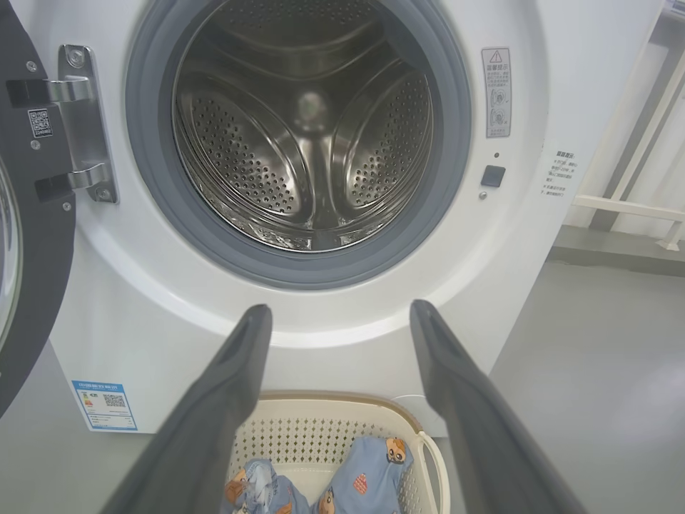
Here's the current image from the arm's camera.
Prompt: Give me the range from the camera to the spot at pixel (328, 272).
Response: 43.1 cm.

Prompt: Camera distance of the spot at pixel (646, 489)?
Response: 56.6 cm.

Prompt: What's the straight distance from the spot at pixel (136, 290) over to the spot at pixel (435, 243)?
Response: 35.3 cm.

Prompt: What's farther from the viewpoint: the spot at pixel (584, 295) or the spot at pixel (136, 290)?
Response: The spot at pixel (584, 295).

Prompt: how far the spot at pixel (228, 379) from the spot at pixel (144, 403)
Response: 52.1 cm.

Prompt: the spot at pixel (435, 243) further than 78 cm from cam
Response: No.

Prompt: i need the depth for the spot at pixel (144, 403)
Response: 49.6 cm.

Prompt: How far is the spot at pixel (228, 379) from where the picture was taken?
Response: 8.0 cm.

